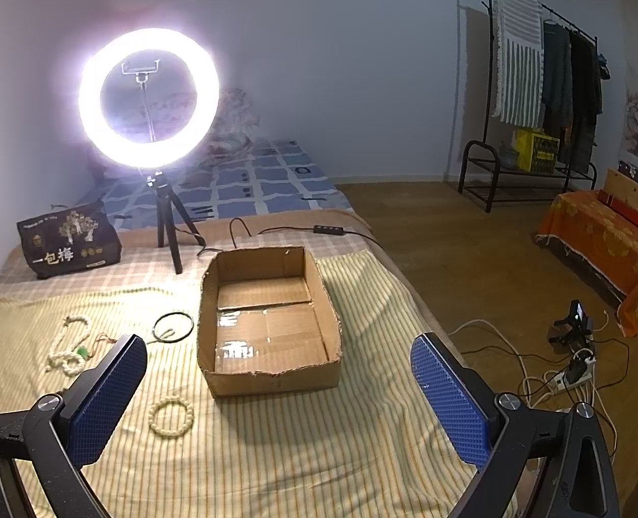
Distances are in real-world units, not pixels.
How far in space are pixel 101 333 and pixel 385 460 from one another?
460 millimetres

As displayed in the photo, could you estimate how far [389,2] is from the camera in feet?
4.687

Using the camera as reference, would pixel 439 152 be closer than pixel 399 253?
No

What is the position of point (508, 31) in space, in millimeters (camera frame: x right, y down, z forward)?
(1212, -1324, 1266)

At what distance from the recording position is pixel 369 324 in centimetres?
47.7

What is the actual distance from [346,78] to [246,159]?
880 mm

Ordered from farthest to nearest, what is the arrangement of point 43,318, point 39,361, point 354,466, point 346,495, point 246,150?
point 246,150
point 43,318
point 39,361
point 354,466
point 346,495

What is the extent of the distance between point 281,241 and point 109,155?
16.17 inches

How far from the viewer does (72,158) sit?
92.3 cm

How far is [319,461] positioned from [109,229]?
59.4cm

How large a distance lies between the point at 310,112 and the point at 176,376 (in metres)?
1.715

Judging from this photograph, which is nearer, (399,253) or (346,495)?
(346,495)

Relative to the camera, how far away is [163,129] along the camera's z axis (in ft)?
1.600

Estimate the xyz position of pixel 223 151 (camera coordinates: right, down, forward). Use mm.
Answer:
(-406, -467, 1256)

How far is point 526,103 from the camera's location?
5.017ft

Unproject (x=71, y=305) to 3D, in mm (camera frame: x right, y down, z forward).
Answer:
(-467, 96, 459)

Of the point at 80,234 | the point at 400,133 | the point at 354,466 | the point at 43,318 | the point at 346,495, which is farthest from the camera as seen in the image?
the point at 400,133

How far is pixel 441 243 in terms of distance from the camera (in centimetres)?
139.4

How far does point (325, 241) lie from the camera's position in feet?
2.286

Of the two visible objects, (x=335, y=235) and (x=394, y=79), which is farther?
(x=394, y=79)

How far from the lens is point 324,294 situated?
0.453m

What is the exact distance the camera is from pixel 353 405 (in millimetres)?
359

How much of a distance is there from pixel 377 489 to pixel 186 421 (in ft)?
0.769
